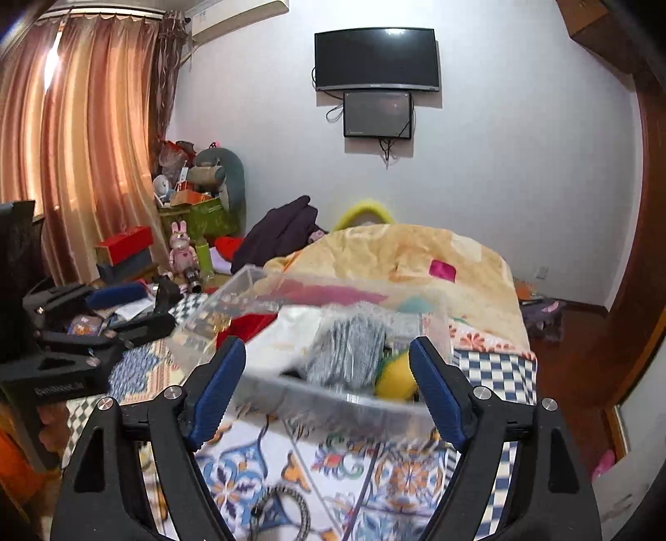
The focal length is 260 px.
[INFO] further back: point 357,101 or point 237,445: Point 357,101
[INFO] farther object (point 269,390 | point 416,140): Point 416,140
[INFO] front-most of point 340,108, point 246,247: Point 246,247
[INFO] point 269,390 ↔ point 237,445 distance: 8 centimeters
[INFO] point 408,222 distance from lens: 152 centimeters
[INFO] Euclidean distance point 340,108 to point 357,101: 15 centimeters
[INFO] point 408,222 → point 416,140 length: 51 centimeters
